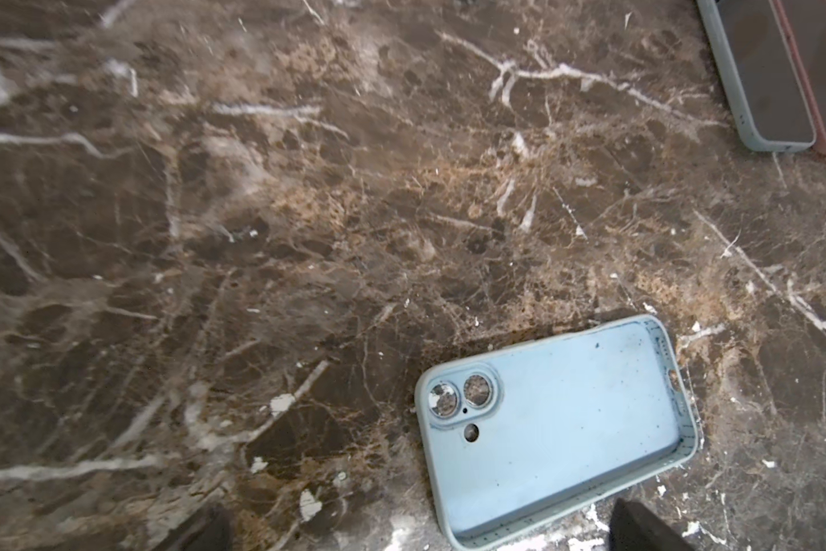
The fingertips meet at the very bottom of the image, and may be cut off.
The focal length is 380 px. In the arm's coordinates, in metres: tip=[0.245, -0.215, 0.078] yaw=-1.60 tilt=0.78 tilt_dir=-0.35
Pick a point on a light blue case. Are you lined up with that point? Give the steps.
Light blue case: at (582, 422)
Going straight down, the gripper lands at: (365, 487)
Offset right in the image ~ 0.110 m
Offset up in the image ~ 0.023 m
Image right, in the arm's axes = (cos(yaw), sin(yaw)) = (cos(-1.60), sin(-1.60)) = (-0.029, -1.000)
Image up, in the arm's axes = (-sin(yaw), cos(yaw)) = (1.000, -0.029)
Move = offset right * image right + offset up * image up = 0.110 * (-0.029, -1.000) + 0.023 * (1.000, -0.029) = (0.020, -0.111) m
New position = tip + move = (0.245, -0.215) + (0.020, -0.111) = (0.265, -0.326) m
Length of the move = sqrt(0.020**2 + (-0.111)**2) = 0.113 m
Lined up (within 0.02 m)? 0.113 >= 0.02, so no
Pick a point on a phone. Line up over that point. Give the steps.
Phone: at (768, 106)
Going straight down, the gripper lands at: (365, 487)
Offset right in the image ~ 0.295 m
Offset up in the image ~ 0.235 m
Image right, in the arm's axes = (cos(yaw), sin(yaw)) = (cos(-1.60), sin(-1.60)) = (-0.029, -1.000)
Image up, in the arm's axes = (-sin(yaw), cos(yaw)) = (1.000, -0.029)
Move = offset right * image right + offset up * image up = 0.295 * (-0.029, -1.000) + 0.235 * (1.000, -0.029) = (0.226, -0.302) m
New position = tip + move = (0.245, -0.215) + (0.226, -0.302) = (0.471, -0.517) m
Length of the move = sqrt(0.226**2 + (-0.302)**2) = 0.377 m
Already lined up (within 0.02 m)? 0.377 >= 0.02, so no
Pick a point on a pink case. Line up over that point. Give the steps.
Pink case: at (825, 145)
Going straight down, the gripper lands at: (365, 487)
Offset right in the image ~ 0.360 m
Offset up in the image ~ 0.220 m
Image right, in the arm's axes = (cos(yaw), sin(yaw)) = (cos(-1.60), sin(-1.60)) = (-0.029, -1.000)
Image up, in the arm's axes = (-sin(yaw), cos(yaw)) = (1.000, -0.029)
Move = offset right * image right + offset up * image up = 0.360 * (-0.029, -1.000) + 0.220 * (1.000, -0.029) = (0.210, -0.366) m
New position = tip + move = (0.245, -0.215) + (0.210, -0.366) = (0.455, -0.581) m
Length of the move = sqrt(0.210**2 + (-0.366)**2) = 0.422 m
Already lined up (within 0.02 m)? 0.422 >= 0.02, so no
